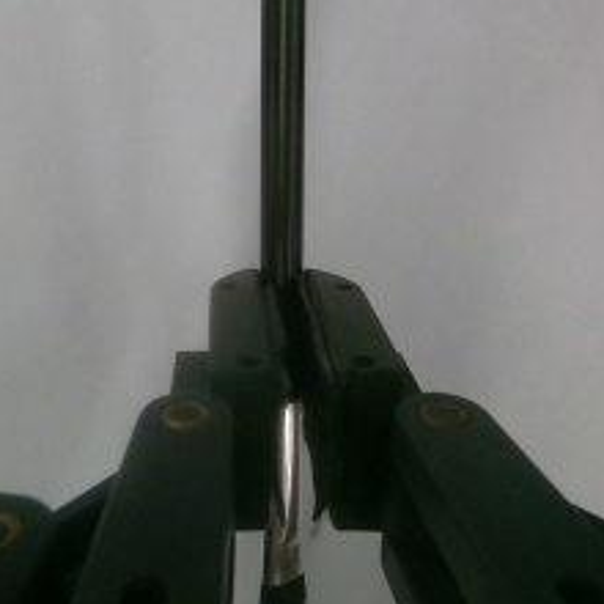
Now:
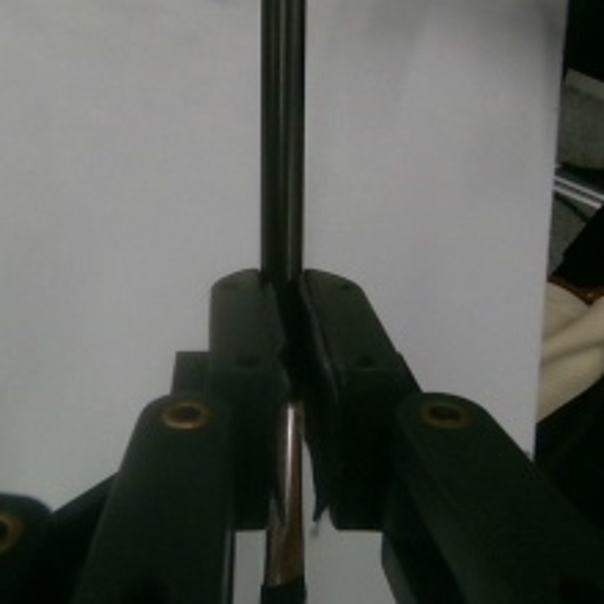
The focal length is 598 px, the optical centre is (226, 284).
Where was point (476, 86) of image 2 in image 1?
out of view
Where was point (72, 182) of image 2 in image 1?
[454, 16]
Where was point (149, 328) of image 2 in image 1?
[561, 222]
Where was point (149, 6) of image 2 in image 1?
out of view
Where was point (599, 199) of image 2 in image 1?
out of view
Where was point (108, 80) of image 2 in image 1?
out of view
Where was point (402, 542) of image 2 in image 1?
on the gripper
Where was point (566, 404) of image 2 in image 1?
out of view
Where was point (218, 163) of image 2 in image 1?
out of view
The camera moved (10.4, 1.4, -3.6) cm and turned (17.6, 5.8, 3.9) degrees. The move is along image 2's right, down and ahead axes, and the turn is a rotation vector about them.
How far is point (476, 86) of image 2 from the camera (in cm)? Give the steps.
Match in image 1: out of view, so can't triangulate
Depth: about 31.9 cm
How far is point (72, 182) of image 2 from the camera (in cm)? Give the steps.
Match in image 1: (454, 16)
Lens distortion: small
Without the rotation = (454, 16) rotated by (-17.6, -5.8, -3.9) degrees = (360, 209)
Disparity in x = 360 - 72 = 288 px
Pixels from centre = 360 - 226 = 134 px
Depth = (focal length * move right - pixels from centre * move ahead) / disparity = (598 * 10.4 - 134 * (-3.6)) / 288 = (6219.2 - (-482.4)) / 288 = 6701.6 / 288 = 23.3 cm
